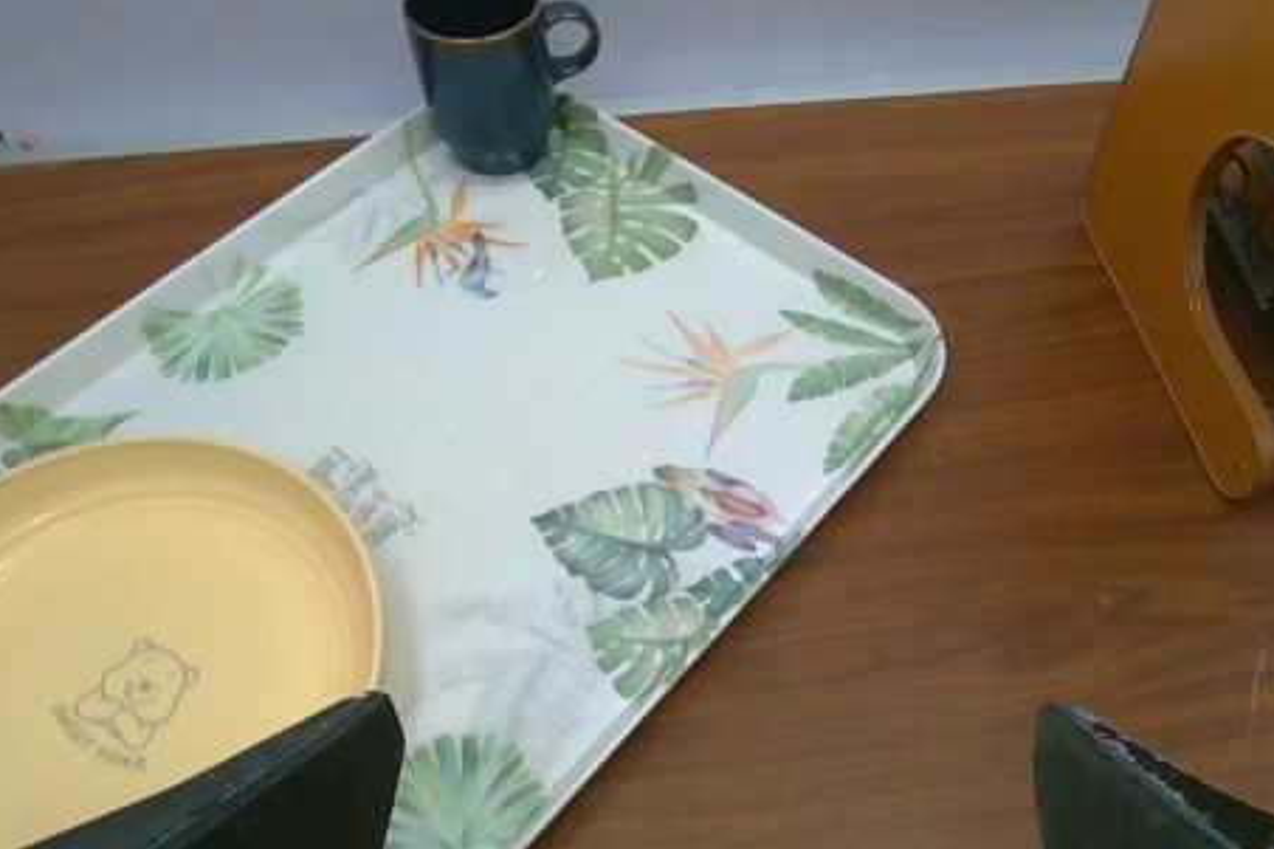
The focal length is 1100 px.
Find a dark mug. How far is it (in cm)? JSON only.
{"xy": [477, 15], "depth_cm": 52.4}
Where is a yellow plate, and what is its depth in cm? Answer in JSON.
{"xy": [145, 605], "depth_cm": 41.8}
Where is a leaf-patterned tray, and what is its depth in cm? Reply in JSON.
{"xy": [582, 387], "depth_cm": 48.8}
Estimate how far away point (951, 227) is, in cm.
55.6
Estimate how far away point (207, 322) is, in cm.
49.8
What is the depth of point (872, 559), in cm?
45.7
